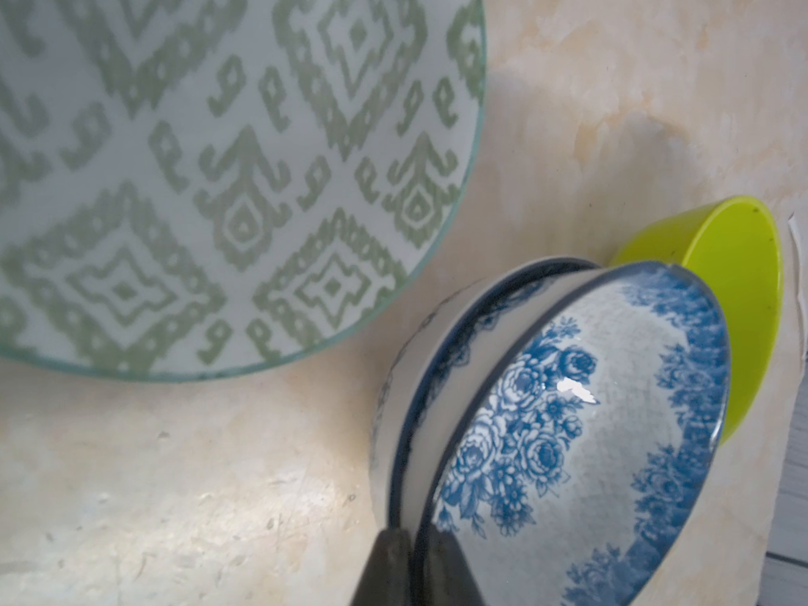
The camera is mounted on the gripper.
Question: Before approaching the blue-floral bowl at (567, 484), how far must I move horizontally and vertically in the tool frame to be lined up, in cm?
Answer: right: 6.1 cm; down: 3.6 cm

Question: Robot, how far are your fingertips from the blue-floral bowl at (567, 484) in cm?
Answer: about 8.3 cm

